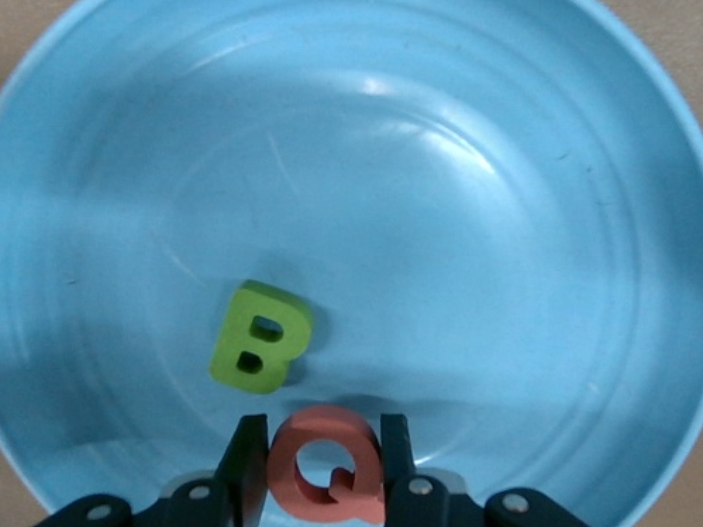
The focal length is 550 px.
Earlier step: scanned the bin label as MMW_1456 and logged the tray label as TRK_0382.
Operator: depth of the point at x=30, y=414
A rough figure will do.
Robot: 6in
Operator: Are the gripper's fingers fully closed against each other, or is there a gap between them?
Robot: The fingers are partly open, with a gap between them.
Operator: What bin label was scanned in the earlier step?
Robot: The bin label was MMW_1456.
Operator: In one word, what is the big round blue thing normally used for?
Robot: Holding
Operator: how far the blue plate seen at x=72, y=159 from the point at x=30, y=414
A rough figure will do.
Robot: 3in
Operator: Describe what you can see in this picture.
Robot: A large round light blue plastic container sits on a brown surface, with a green letter B lying inside it. At the bottom of the view, two black gripper fingers are on either side of a red letter Q.
